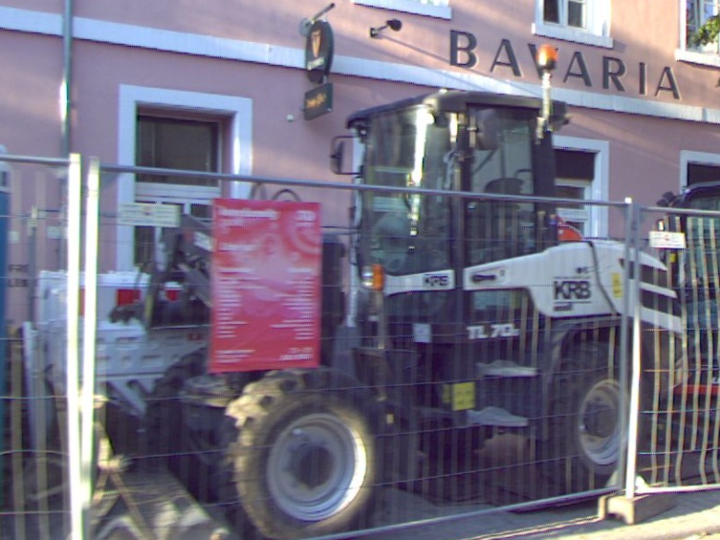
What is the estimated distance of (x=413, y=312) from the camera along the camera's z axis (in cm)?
594

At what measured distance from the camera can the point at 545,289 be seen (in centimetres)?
631

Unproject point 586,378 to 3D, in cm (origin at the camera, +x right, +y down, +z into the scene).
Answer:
(151, 69, 613)

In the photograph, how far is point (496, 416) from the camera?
6.07m

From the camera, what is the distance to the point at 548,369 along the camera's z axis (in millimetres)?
6129

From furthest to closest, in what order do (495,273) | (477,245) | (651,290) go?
(651,290) → (495,273) → (477,245)

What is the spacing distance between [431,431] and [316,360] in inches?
94.6

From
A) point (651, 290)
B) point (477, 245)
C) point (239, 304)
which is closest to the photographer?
point (239, 304)

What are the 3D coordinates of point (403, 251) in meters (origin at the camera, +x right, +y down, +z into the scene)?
(0.31, -0.11, 6.30)

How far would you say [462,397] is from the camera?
6.21 meters

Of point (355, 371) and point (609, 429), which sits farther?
point (609, 429)

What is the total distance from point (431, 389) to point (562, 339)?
1.07 meters

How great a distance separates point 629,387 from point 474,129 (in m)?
2.04

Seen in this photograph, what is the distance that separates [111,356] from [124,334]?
0.60ft

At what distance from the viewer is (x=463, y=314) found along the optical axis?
19.7ft

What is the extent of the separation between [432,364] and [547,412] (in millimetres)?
1115

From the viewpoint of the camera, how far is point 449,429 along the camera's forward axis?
753cm

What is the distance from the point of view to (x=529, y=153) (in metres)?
6.20

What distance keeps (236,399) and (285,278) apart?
688mm

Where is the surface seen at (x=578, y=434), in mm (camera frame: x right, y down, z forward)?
(1494, 1078, 6299)

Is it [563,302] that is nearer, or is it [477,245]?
[477,245]

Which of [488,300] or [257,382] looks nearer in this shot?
[257,382]

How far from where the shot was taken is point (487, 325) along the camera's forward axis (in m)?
6.08
